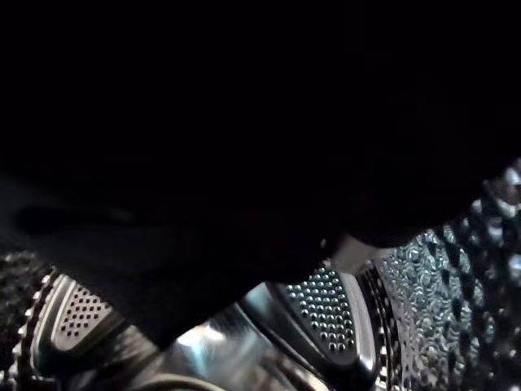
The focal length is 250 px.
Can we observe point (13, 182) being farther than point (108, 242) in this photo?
No

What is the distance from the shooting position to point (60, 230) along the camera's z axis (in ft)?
0.308

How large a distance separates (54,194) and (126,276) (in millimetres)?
44

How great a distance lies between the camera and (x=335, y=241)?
61 millimetres

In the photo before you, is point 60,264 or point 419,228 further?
point 60,264

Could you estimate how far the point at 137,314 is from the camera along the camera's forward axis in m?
0.124

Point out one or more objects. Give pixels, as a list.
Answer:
- drum (324, 309)

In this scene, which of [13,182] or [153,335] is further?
[153,335]

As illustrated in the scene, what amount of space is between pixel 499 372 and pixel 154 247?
123mm

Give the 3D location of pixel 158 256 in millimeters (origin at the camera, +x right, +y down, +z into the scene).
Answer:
(-45, 20, 107)

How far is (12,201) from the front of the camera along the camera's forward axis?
7.9cm

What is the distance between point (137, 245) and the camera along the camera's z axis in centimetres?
10.3

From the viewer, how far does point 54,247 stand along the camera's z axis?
0.320ft

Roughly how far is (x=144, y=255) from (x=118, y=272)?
0.58 inches

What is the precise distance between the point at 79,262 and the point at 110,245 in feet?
0.054

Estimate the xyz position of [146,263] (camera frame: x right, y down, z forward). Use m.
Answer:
(-0.050, 0.023, 0.108)

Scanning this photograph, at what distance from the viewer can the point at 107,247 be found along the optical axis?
0.101 metres

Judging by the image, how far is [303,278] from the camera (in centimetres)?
7.1
